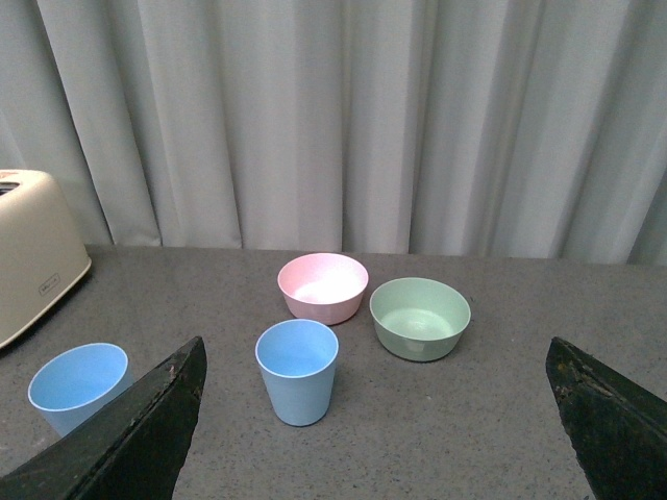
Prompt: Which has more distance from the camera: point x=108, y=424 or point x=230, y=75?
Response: Point x=230, y=75

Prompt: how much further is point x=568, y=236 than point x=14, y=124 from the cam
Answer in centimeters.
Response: 11.3 centimetres

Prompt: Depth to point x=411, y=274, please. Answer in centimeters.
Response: 65.0 centimetres

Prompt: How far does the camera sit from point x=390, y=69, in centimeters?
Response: 55.9 centimetres

